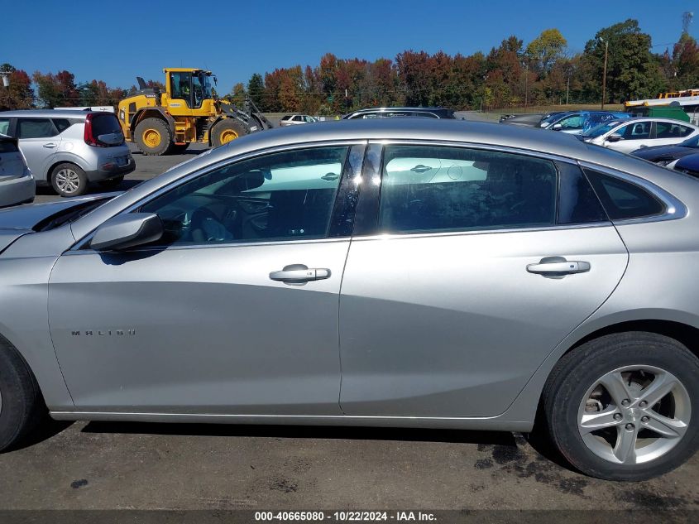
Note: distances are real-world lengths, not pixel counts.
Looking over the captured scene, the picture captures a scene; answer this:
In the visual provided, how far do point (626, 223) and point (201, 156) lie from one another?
2.01 metres

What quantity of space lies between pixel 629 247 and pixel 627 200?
0.25 m

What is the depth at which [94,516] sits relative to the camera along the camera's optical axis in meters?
2.54

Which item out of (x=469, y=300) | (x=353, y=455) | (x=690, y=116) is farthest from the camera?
(x=690, y=116)

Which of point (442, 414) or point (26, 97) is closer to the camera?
point (442, 414)

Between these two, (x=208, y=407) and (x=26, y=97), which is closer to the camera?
(x=208, y=407)

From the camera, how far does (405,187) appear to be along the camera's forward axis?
2699 mm

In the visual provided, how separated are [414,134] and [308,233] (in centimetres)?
70

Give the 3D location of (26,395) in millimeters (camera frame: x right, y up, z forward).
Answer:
(-1546, -636, 2789)

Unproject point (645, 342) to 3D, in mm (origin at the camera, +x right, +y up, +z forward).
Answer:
(1279, -347, 2521)

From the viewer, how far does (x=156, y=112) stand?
71.5ft

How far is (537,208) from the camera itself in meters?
2.64

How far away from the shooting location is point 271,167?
284 cm

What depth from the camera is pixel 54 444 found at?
3.09 metres

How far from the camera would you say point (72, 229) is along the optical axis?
2801mm

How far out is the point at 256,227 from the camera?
282 cm

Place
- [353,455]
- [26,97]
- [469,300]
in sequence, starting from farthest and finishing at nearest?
[26,97], [353,455], [469,300]

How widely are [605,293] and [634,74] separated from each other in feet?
258

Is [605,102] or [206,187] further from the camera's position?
[605,102]

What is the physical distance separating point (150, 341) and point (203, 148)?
87.8ft

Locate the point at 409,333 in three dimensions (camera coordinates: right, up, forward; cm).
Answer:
(26, -31, 254)

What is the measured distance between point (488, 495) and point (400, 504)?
0.41m

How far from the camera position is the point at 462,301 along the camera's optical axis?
250 cm
